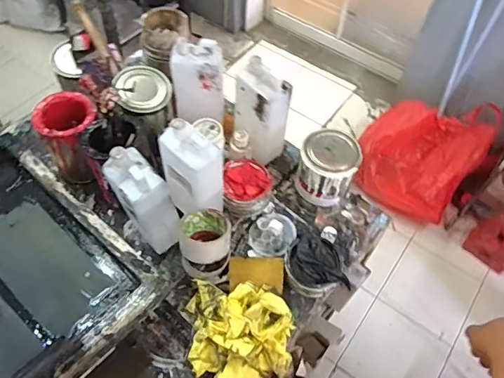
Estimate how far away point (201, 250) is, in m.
0.727
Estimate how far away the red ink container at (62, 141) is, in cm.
83.4
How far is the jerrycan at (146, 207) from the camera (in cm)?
72.1
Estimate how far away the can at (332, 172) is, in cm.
81.6
